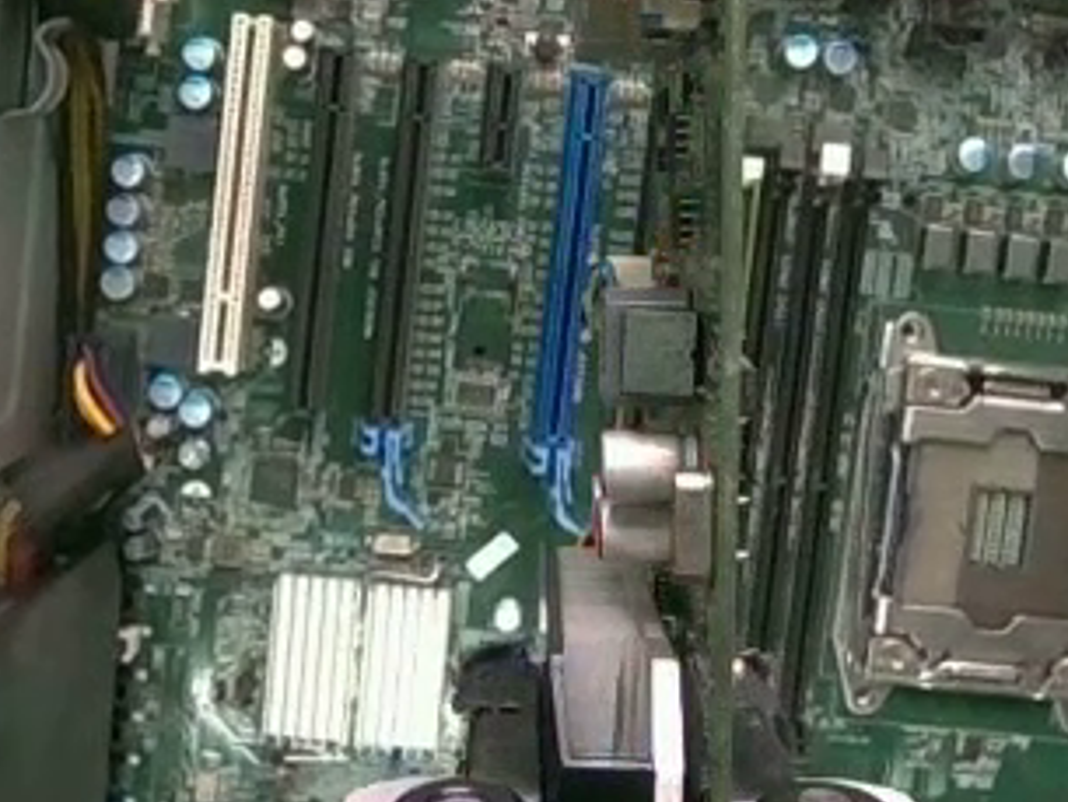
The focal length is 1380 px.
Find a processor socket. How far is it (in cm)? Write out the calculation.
Location: (999, 509)
Opposite edges: (977, 691), (1015, 364)
Size in pixels = sqrt((1015 - 977)^2 + (691 - 364)^2) = 329 px
True size ≈ 8.3 cm
Depth = focal length * true size / size in pixels = 1380 * 8.3 / 329 = 34.8 cm
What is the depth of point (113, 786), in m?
0.346
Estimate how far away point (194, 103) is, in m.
0.331
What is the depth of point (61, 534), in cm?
28.5
